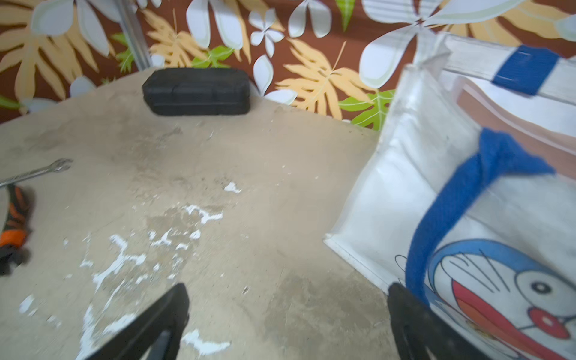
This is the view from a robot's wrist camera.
TCP delta to the hanging blue handle located at (451, 218):
10 centimetres to the right / 1 centimetre up / 4 centimetres forward
TCP to the bag located at (404, 202) along tool axis:
9 centimetres
TCP to the pouch located at (514, 124) along tool axis:
16 centimetres
the pouch located at (514, 124) left/right of gripper:
right
the bag located at (404, 202) horizontal offset from tool tip:
11 centimetres to the right
